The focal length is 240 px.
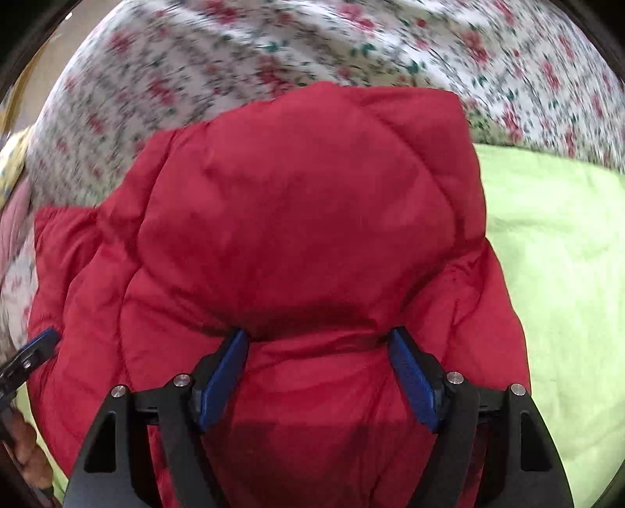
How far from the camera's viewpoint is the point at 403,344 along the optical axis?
0.092 metres

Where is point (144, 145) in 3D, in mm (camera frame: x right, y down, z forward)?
(-245, -174, 242)

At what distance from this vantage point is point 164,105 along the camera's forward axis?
0.201 meters

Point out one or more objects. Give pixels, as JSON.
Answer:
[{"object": "green sheet", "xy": [558, 254]}, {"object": "jacket", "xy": [305, 219]}]

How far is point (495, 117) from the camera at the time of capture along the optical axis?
18.3cm

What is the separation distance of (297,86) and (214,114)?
104mm

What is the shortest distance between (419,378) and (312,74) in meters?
0.267

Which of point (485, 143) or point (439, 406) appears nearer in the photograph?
point (439, 406)

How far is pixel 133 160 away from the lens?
0.847ft

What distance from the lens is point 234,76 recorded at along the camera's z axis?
18.6 cm

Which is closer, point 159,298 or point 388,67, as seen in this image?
point 159,298

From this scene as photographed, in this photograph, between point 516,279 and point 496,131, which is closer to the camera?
point 516,279

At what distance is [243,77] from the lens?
18.9cm

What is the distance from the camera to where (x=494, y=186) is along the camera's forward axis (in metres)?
0.185

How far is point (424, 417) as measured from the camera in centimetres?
6.4

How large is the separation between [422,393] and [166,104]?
357mm

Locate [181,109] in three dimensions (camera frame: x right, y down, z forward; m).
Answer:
(-0.165, -0.194, 0.211)
